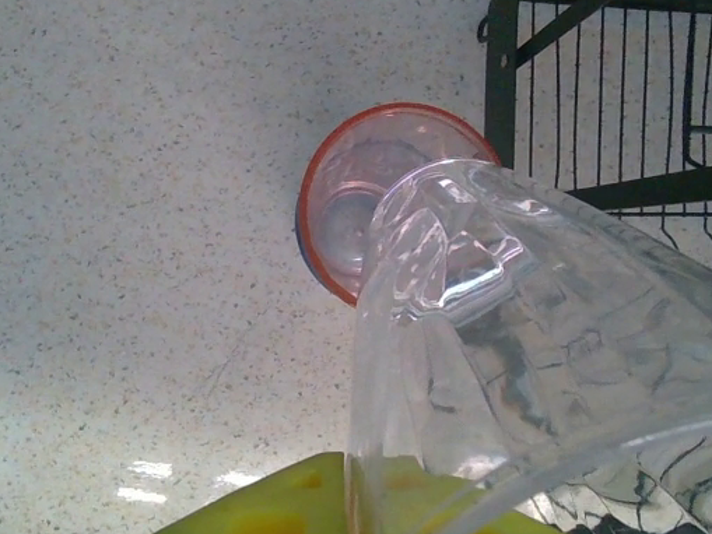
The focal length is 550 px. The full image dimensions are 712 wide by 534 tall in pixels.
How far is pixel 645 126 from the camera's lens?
425 millimetres

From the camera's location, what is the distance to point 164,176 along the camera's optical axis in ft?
1.25

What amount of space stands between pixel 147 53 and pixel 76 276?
16.1 centimetres

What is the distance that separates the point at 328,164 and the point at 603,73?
31.2 cm

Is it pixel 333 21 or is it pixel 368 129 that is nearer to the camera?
pixel 368 129

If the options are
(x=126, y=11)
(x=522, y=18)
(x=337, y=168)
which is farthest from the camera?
(x=522, y=18)

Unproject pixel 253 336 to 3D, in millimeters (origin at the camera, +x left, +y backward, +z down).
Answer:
(74, -395, 51)

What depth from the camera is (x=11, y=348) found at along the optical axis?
373 mm

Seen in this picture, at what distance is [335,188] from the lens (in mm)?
208

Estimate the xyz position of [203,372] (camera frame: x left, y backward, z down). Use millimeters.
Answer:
(110, -391, 77)

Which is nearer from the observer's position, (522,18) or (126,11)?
(126,11)

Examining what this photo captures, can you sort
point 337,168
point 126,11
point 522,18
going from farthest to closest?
1. point 522,18
2. point 126,11
3. point 337,168

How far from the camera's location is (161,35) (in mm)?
378

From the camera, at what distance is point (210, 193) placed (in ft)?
1.27

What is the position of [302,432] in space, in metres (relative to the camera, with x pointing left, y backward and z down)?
(0.040, -0.402, 0.124)

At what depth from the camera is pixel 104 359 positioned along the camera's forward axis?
0.38m

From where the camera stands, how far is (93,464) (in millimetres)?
383

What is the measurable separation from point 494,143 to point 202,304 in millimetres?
236

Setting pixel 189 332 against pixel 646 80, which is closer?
pixel 189 332

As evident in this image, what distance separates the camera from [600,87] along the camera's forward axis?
418mm

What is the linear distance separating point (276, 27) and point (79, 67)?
5.40 inches

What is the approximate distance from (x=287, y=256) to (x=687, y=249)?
319 mm

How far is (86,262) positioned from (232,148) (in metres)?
0.13
